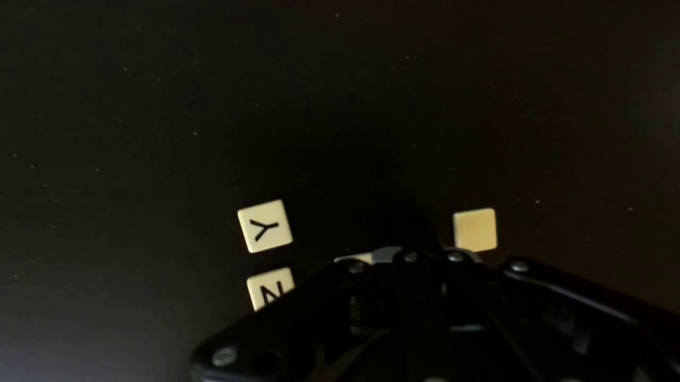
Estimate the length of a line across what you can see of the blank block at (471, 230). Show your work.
True size: about 2.1 cm
Edges: (453, 232), (497, 229)
Size in the image = sqrt((497 - 453)^2 + (232 - 229)^2) = 44 px
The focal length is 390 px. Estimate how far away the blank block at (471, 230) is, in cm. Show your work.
Distance from the camera = focal length * true size / size in the image = 390 * 2.1 / 44 = 18.6 cm
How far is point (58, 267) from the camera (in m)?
0.156
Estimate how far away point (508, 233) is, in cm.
18.3
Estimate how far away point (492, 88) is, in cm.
17.2
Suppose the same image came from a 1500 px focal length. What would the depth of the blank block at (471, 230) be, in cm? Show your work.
Distance from the camera = focal length * true size / size in the image = 1500 * 2.1 / 44 = 71.6 cm
